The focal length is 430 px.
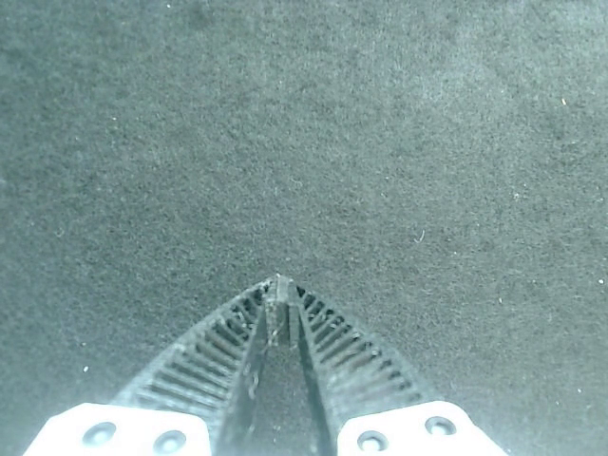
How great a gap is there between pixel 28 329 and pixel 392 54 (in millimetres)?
148

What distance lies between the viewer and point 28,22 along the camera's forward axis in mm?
149

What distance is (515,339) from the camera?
0.448 ft

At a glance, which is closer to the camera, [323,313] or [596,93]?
[323,313]

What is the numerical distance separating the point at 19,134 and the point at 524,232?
169mm

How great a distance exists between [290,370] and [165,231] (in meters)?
0.059

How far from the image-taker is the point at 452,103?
5.78 inches

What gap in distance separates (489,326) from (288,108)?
0.096 metres

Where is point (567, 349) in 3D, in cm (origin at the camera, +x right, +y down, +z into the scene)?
(8.5, 4.0, 13.6)

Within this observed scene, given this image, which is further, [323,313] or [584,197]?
[584,197]

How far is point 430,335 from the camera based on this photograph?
0.447 ft

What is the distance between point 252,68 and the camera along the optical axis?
14.8cm

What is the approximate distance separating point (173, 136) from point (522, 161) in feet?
0.383

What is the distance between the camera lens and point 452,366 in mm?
135

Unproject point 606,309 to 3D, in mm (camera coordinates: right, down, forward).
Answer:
(99, 28, 138)

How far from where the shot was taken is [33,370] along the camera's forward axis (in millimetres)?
132

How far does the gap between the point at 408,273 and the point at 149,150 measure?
94 millimetres

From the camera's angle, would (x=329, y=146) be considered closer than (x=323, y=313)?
No

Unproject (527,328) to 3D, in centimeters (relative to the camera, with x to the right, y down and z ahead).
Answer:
(7.2, 3.4, 13.7)

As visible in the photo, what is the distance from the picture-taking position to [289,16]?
0.493 ft

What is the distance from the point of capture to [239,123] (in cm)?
14.5
